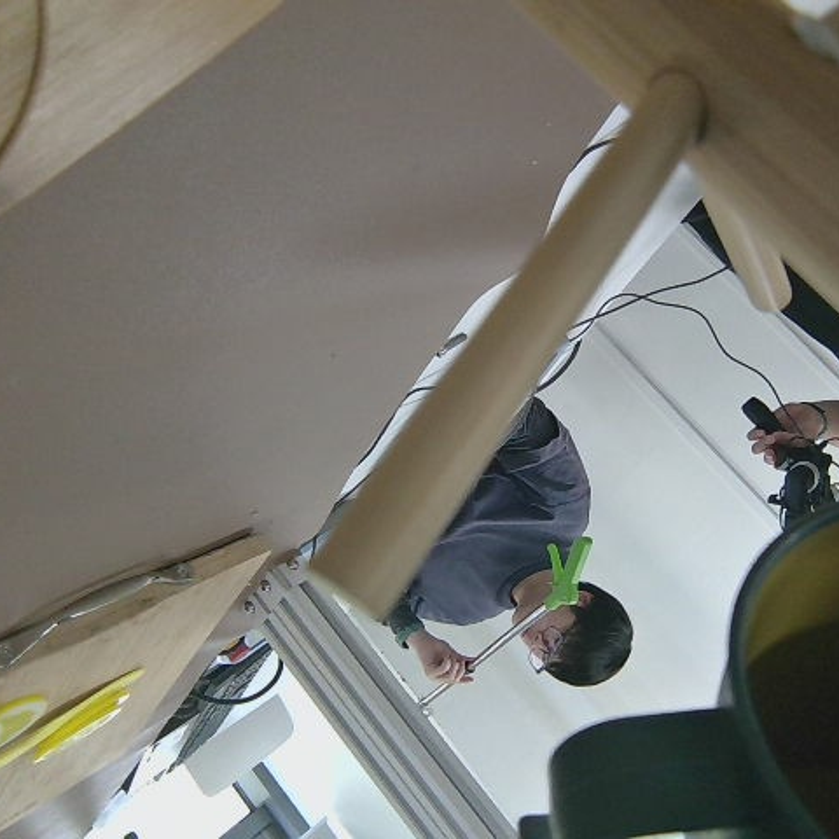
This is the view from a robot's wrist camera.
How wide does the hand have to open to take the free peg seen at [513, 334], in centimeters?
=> Approx. 1.0 cm.
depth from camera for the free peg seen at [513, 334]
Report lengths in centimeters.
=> Approx. 10.4 cm.
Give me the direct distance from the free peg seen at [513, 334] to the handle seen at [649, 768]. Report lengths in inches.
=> Approx. 2.5 in.
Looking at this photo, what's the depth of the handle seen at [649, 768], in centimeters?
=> Approx. 11.3 cm.
